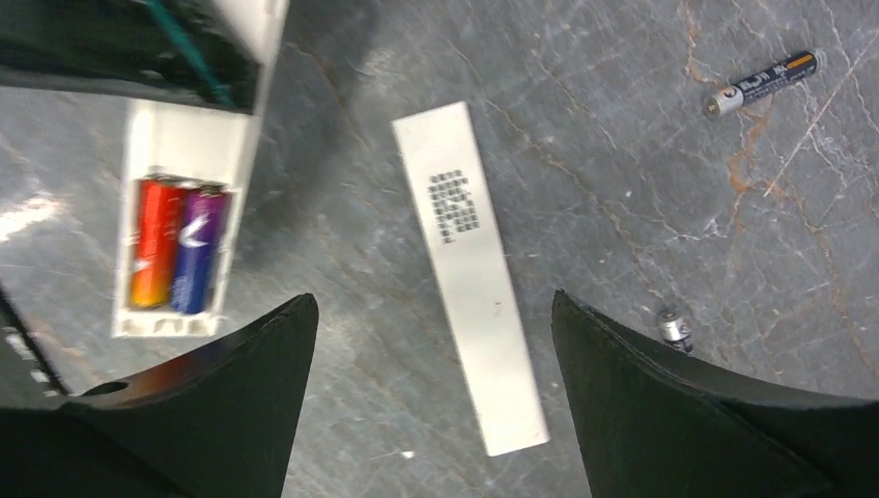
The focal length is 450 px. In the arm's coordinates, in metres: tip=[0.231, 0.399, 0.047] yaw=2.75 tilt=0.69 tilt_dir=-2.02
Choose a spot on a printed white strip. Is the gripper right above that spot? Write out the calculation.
Printed white strip: at (434, 134)
Where the gripper would land: (429, 274)
Error right in the picture ≈ 0.002 m
Error up in the picture ≈ 0.056 m
Picture right, in the arm's axes = (cos(yaw), sin(yaw)) = (cos(2.75), sin(2.75)) = (-0.924, 0.382)
Picture up, in the arm's axes = (-sin(yaw), cos(yaw)) = (-0.382, -0.924)
Move = error right × picture right + error up × picture up = 0.002 × (-0.924, 0.382) + 0.056 × (-0.382, -0.924) = (-0.023, -0.051) m
New position = tip + move = (0.231, 0.399) + (-0.023, -0.051) = (0.208, 0.348) m
Length of the move = √((-0.023)² + (-0.051)²) = 0.056 m
Lined up (within 0.02 m)? 0.056 ≥ 0.02, so no
